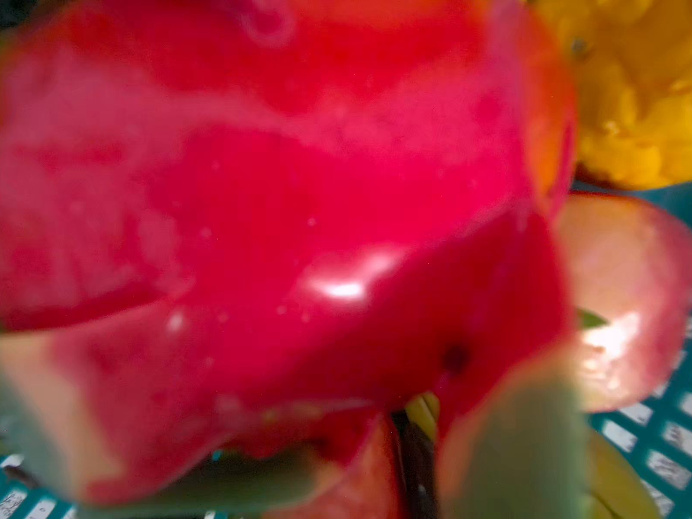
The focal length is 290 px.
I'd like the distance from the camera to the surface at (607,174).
about 8.3 cm
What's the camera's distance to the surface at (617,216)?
about 7.4 cm
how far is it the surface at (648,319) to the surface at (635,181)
about 3.2 cm
